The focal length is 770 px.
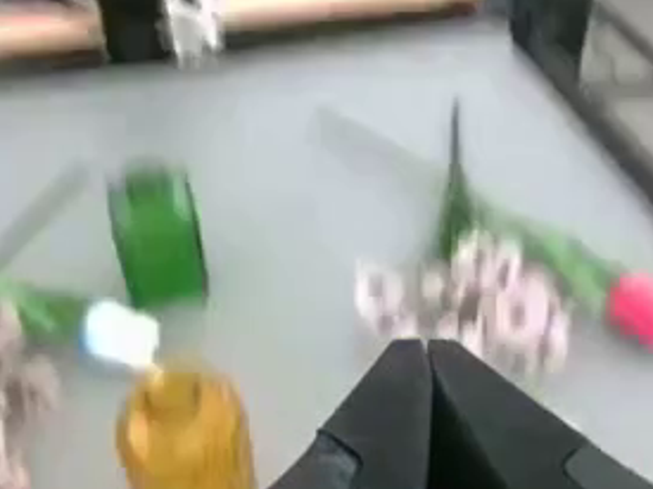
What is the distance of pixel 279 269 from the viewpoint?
533mm

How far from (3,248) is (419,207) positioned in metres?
0.300

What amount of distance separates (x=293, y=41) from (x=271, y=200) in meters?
0.227

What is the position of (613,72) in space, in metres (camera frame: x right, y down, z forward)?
(0.891, -0.533, 2.328)

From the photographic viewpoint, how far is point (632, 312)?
0.472 meters

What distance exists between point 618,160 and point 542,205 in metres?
0.087

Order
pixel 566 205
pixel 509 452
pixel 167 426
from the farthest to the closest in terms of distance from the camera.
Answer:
pixel 566 205
pixel 167 426
pixel 509 452

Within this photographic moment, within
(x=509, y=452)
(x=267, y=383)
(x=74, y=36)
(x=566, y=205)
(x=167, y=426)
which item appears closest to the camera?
(x=509, y=452)

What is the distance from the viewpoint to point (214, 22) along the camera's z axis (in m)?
0.732

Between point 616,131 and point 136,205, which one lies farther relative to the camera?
point 616,131

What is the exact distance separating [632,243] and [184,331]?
31.9 centimetres

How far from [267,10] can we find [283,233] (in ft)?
1.029

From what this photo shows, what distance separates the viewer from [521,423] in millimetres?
76

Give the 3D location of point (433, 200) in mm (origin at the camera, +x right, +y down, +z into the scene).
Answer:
(82, -33, 582)

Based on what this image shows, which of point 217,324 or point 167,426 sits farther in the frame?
point 217,324

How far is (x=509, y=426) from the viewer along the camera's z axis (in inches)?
2.96

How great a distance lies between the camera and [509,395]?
3.25 inches

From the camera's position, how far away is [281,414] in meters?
0.446

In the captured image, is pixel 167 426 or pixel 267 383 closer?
pixel 167 426

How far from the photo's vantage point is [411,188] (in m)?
0.592

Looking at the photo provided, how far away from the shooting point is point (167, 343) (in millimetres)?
488

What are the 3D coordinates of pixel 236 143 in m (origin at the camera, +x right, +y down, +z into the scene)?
(-0.074, -0.083, 0.634)

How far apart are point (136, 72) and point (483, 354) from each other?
1.411ft
